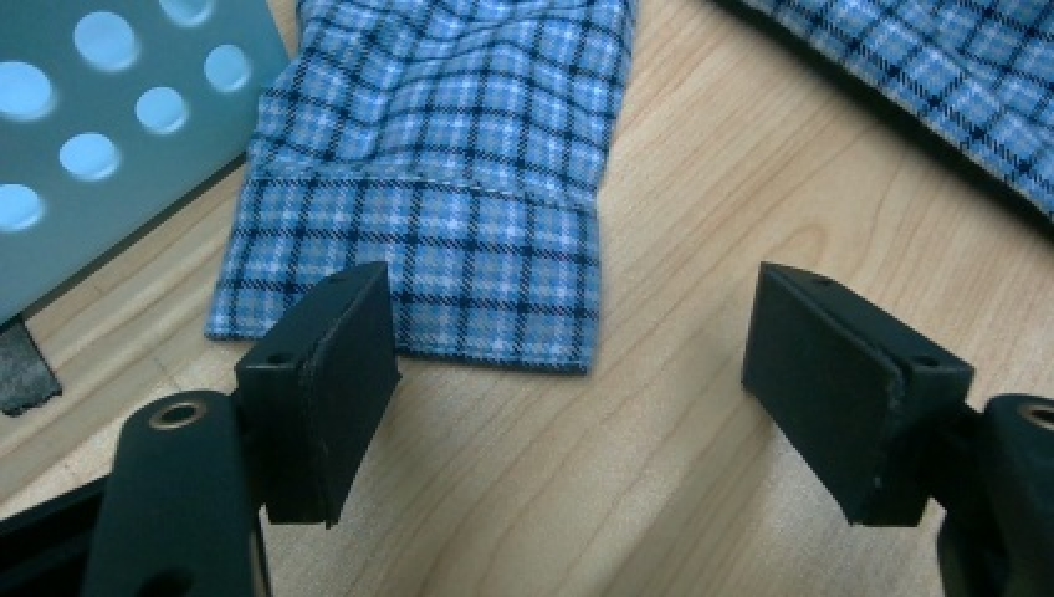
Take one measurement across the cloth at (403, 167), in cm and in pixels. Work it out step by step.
Real span ~ 7.7 cm
Edges: (248, 152), (597, 186)
Apparent span = sqrt((597 - 248)**2 + (186 - 152)**2) = 351 px
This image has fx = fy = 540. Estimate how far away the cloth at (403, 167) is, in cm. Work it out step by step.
Distance = focal length * real span / apparent span = 540 * 7.7 / 351 = 11.8 cm
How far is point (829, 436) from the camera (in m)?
0.072
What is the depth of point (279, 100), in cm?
11.8
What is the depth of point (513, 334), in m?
0.103
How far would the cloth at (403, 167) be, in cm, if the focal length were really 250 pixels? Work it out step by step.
Distance = focal length * real span / apparent span = 250 * 7.7 / 351 = 5.5 cm
